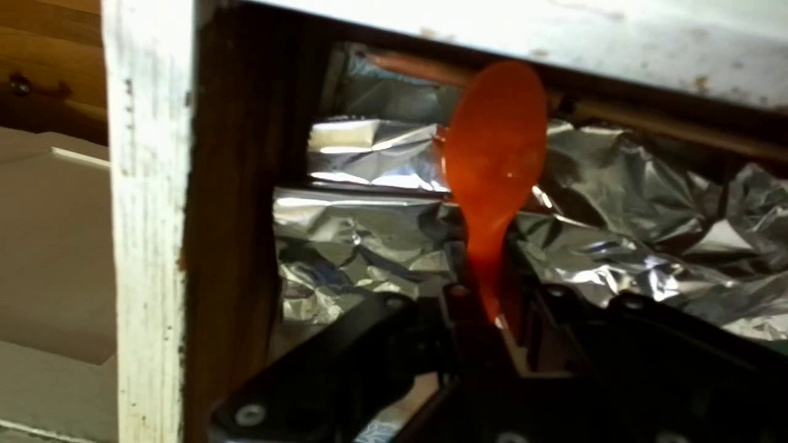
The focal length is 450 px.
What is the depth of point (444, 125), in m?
0.166
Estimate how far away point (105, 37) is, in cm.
9.9
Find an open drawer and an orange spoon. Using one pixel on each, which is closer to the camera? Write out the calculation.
Open drawer: pixel (148, 245), depth ≈ 11.6 cm
Orange spoon: pixel (495, 132), depth ≈ 14.5 cm
Depths: 11.6 < 14.5
Closer to the camera: open drawer
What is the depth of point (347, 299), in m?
0.186
